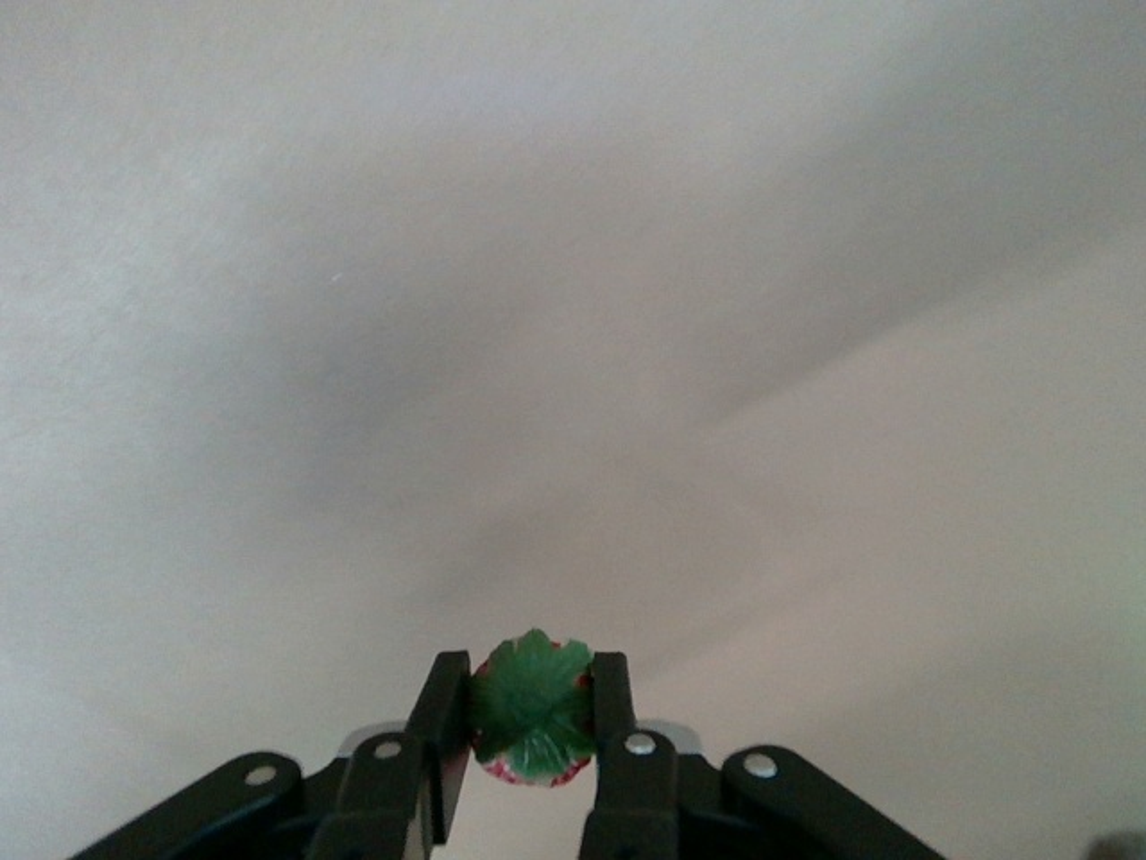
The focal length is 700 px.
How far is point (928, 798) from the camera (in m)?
0.395
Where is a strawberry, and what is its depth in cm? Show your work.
Position in the image: (530, 694)
Edge pixels: (531, 631), (531, 783)
Size in the image = 783 - 631 = 152 px
Physical size ~ 3.2 cm
Depth = focal length * physical size / size in the image = 700 * 3.2 / 152 = 14.7 cm
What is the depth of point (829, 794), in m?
0.101
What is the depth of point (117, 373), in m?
0.246
